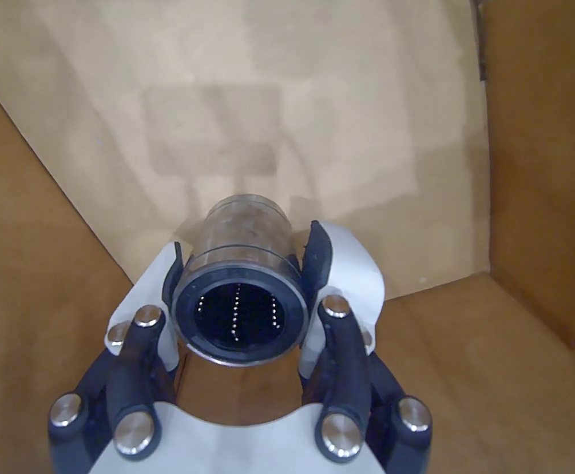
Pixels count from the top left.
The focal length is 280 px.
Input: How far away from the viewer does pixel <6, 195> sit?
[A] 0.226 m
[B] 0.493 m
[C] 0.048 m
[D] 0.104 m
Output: D
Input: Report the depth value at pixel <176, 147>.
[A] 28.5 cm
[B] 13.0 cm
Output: B
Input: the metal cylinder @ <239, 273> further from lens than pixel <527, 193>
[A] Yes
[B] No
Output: B
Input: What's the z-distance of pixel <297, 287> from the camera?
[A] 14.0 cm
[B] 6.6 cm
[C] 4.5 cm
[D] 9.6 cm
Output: D
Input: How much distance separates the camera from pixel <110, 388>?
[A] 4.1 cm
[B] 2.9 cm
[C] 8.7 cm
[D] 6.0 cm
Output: D
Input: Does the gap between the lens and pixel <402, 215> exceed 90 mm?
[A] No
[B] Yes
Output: B
